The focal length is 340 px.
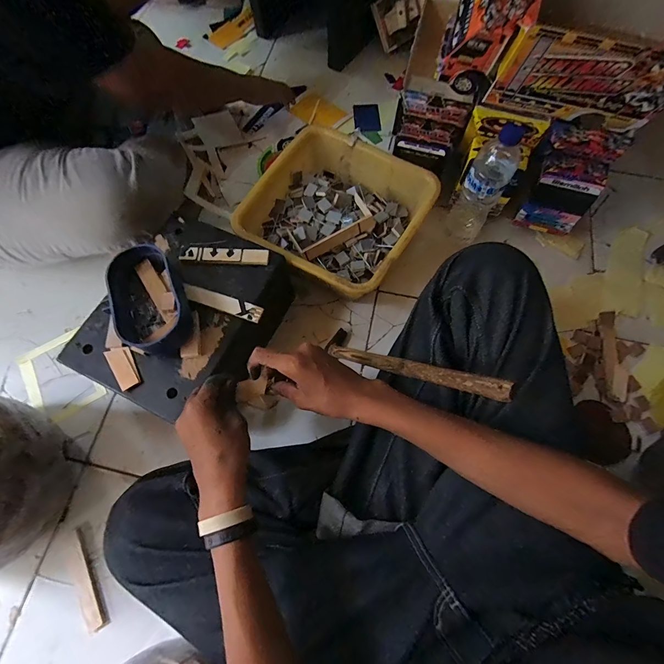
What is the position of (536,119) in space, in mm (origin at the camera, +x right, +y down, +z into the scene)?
(342, -356, 563)

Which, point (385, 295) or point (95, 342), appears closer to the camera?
point (95, 342)

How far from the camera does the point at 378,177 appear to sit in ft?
2.059

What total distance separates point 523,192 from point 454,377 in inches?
17.79

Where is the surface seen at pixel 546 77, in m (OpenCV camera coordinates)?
(0.312, -0.370, 0.490)

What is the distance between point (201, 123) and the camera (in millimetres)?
754

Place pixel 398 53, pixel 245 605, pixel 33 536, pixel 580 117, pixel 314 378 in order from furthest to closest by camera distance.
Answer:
pixel 398 53, pixel 580 117, pixel 33 536, pixel 314 378, pixel 245 605

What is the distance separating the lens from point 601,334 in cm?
60.1

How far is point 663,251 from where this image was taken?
64.7cm

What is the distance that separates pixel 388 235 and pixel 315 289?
0.166 m

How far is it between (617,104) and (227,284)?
0.647 meters

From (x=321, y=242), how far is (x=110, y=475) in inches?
19.88

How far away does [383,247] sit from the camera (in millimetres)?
595

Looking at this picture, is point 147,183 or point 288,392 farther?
point 147,183

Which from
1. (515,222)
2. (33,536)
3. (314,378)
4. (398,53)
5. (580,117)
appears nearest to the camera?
(314,378)

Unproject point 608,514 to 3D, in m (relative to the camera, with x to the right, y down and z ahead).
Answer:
(0.241, 0.159, 0.293)

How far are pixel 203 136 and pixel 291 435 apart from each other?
2.214ft

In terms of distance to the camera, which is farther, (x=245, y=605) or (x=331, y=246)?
(x=331, y=246)

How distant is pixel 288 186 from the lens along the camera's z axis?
0.618 metres

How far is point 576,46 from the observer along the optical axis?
0.438 meters

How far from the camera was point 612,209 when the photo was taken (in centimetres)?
74.9

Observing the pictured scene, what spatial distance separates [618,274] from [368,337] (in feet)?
1.644

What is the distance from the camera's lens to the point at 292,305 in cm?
63.2
